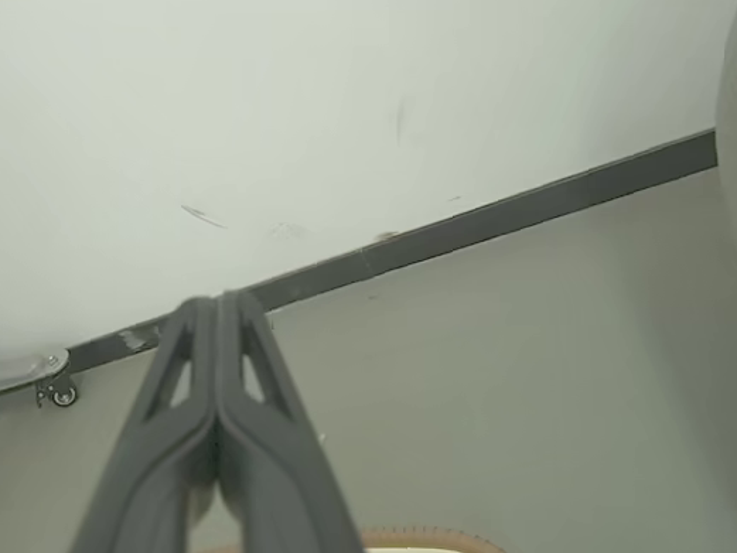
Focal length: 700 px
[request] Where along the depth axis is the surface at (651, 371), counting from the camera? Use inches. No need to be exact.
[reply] ~26 in
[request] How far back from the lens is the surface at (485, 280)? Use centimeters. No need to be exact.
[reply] ~80 cm
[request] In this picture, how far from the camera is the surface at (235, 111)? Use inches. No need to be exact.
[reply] ~28 in
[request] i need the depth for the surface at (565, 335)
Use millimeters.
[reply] ~705 mm
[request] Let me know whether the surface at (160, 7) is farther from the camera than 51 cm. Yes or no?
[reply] yes
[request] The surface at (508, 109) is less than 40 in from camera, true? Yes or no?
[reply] yes
